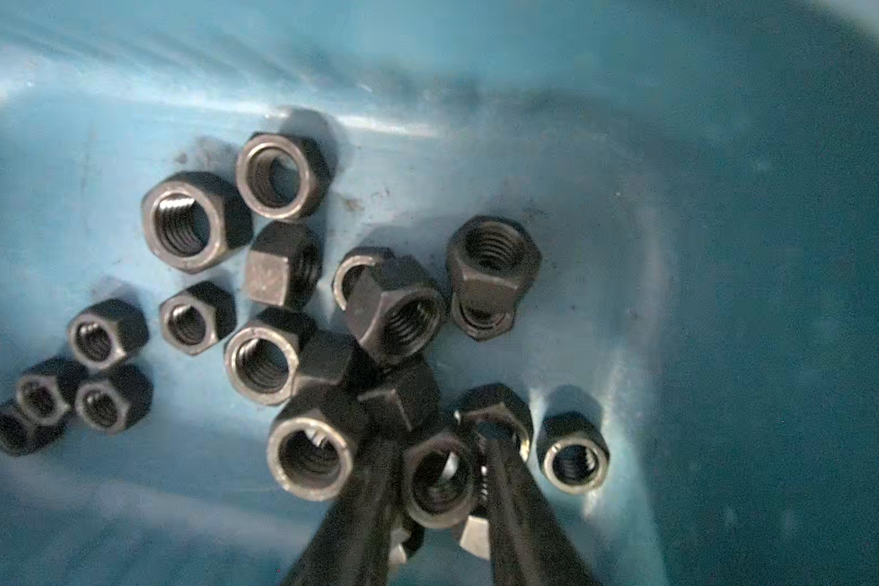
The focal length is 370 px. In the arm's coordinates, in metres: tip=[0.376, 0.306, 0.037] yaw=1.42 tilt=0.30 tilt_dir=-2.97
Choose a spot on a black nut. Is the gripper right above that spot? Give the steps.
Black nut: pixel (197, 313)
Where the gripper would land: (436, 463)
Error right in the image ≈ -0.077 m
Error up in the image ≈ 0.029 m
Image right, in the arm's axes = (cos(yaw), sin(yaw)) = (cos(1.42), sin(1.42)) = (0.150, 0.989)
Image up, in the arm's axes = (-sin(yaw), cos(yaw)) = (-0.989, 0.150)
Move = error right × image right + error up × image up = -0.077 × (0.150, 0.989) + 0.029 × (-0.989, 0.150) = (-0.040, -0.072) m
Target = tip + move = (0.376, 0.306) + (-0.040, -0.072) = (0.336, 0.234) m
Distance to move = √((-0.040)² + (-0.072)²) = 0.082 m
Lined up (within 0.02 m)? 0.082 ≥ 0.02, so no
